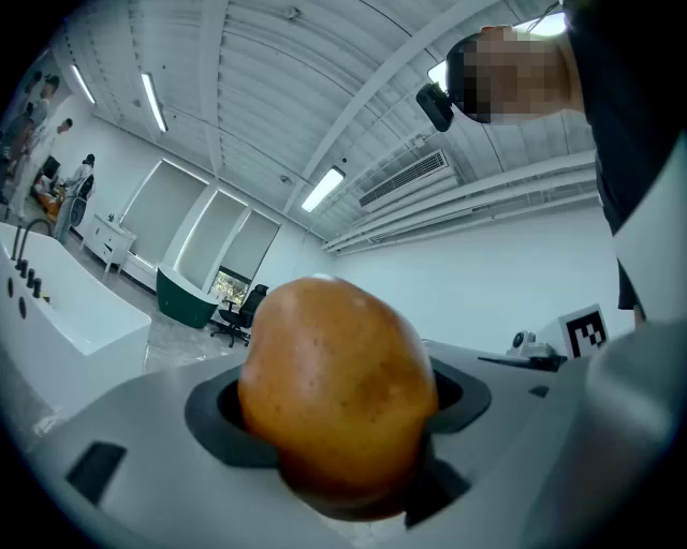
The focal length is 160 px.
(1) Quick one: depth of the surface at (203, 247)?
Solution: 261.4 centimeters
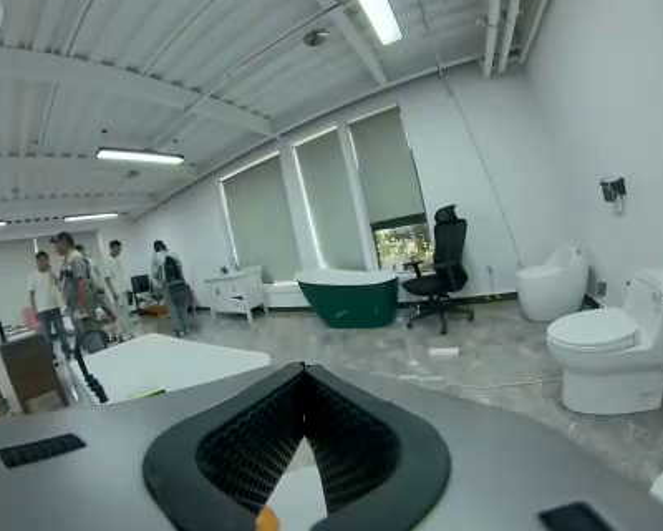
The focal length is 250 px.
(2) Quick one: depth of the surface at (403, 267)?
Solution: 315.6 centimeters
